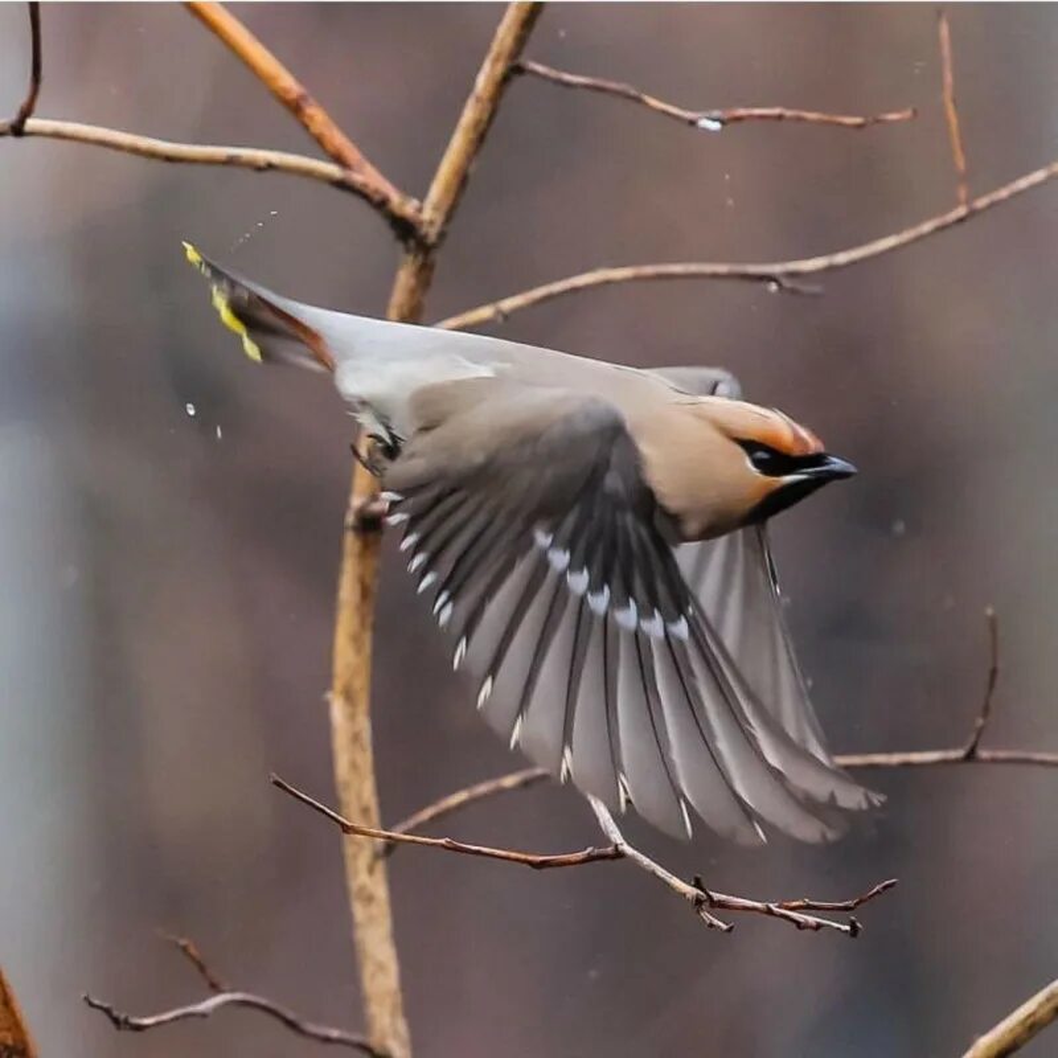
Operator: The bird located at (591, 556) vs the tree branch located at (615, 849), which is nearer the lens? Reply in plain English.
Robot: Checking the bird located at (591, 556) against the tree branch located at (615, 849), the one with less depth is the tree branch.
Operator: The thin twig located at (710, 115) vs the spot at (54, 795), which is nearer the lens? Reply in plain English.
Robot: Checking the thin twig located at (710, 115) against the spot at (54, 795), the one with less depth is the thin twig located at (710, 115).
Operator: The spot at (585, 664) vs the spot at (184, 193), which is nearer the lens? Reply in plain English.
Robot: Checking the spot at (585, 664) against the spot at (184, 193), the one with less depth is the spot at (585, 664).
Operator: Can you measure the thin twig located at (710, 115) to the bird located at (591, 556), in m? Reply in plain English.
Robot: The thin twig located at (710, 115) and the bird located at (591, 556) are 0.145 m apart.
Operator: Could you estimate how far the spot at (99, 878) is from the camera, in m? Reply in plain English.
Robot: Relative to the camera, the spot at (99, 878) sits at a depth of 0.891 m.
